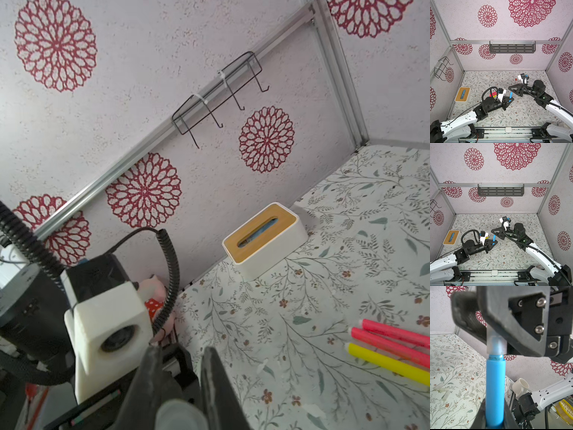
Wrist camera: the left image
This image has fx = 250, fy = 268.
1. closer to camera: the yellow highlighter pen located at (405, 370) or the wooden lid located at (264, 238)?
the yellow highlighter pen
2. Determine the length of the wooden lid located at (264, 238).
0.172 metres
